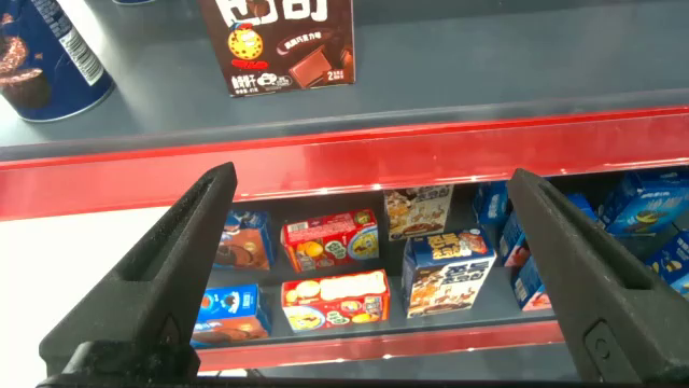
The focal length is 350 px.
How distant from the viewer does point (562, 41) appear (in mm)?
293

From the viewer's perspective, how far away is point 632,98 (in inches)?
9.43

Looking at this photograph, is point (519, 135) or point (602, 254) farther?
point (519, 135)

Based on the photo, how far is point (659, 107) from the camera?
0.783 feet

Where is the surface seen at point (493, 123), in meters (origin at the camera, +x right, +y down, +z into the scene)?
(0.099, -0.047, 0.234)

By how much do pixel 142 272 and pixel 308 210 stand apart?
20.24 inches

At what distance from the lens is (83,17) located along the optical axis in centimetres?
36.3

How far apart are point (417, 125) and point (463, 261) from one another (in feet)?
0.925

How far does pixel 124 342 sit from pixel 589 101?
28.7 cm

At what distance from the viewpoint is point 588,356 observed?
85mm

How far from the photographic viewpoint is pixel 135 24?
0.349 metres

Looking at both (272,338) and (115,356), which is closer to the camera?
(115,356)

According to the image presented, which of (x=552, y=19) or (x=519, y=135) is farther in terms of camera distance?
(x=552, y=19)

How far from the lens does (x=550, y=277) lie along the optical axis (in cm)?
10.2

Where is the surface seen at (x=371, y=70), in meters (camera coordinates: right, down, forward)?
(0.022, -0.097, 0.277)

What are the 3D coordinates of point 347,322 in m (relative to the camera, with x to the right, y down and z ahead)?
(0.007, 0.198, 0.554)

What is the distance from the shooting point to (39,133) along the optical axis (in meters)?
0.247

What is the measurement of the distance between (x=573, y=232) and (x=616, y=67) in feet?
0.814

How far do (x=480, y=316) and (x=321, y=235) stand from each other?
28.2 centimetres

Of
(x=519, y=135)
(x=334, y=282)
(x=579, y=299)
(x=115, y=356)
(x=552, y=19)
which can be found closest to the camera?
(x=115, y=356)

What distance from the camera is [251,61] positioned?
242 mm

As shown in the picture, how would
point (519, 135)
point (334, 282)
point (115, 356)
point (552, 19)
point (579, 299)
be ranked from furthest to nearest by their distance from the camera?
point (334, 282) > point (552, 19) > point (519, 135) > point (579, 299) > point (115, 356)

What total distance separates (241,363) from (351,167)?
457mm
